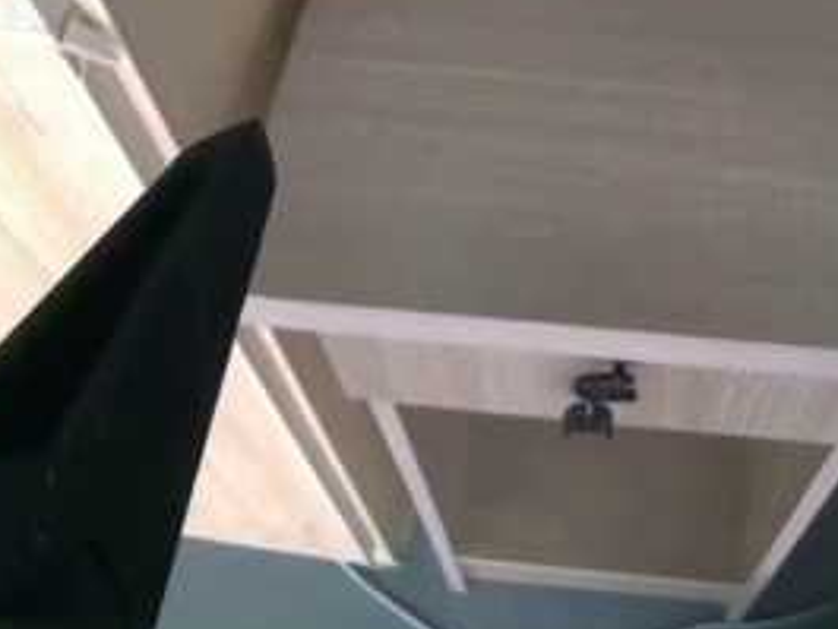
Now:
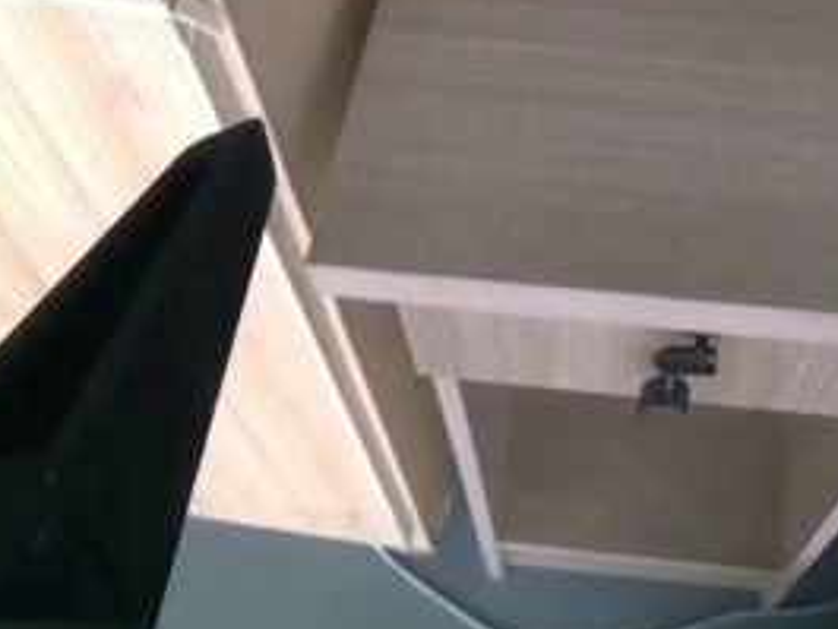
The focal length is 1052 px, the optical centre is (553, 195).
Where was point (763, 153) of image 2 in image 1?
[683, 176]
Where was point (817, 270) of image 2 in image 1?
[732, 296]
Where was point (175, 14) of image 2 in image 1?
[64, 44]
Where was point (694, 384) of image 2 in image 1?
[617, 409]
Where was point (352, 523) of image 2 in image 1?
[310, 538]
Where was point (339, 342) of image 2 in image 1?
[279, 367]
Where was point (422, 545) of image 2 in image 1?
[384, 559]
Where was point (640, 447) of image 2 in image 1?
[601, 465]
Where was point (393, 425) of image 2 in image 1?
[342, 443]
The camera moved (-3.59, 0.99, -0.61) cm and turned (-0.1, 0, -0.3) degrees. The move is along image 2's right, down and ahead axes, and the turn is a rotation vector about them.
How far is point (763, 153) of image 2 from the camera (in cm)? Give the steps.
In image 1: (683, 176)
Lens distortion: small
Corrected for the turn = (683, 176) rotated by (0.1, 0, 0.3) degrees = (683, 175)
Disparity in x = 683 - 763 = -80 px
Pixels from centre = 683 - 553 = 130 px
Depth = (focal length * move right - pixels from centre * move ahead) / disparity = (1052 * (-3.59) - 130 * (-0.61)) / (-80) = (-3776.68 - (-79.3)) / (-80) = -3697.38 / (-80) = 46.2 cm
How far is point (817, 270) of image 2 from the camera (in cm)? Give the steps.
In image 1: (732, 296)
Lens distortion: small
Corrected for the turn = (732, 296) rotated by (0.1, 0, 0.3) degrees = (731, 295)
Disparity in x = 731 - 817 = -86 px
Pixels from centre = 731 - 553 = 178 px
Depth = (focal length * move right - pixels from centre * move ahead) / disparity = (1052 * (-3.59) - 178 * (-0.61)) / (-86) = (-3776.68 - (-108.58)) / (-86) = -3668.1 / (-86) = 42.7 cm
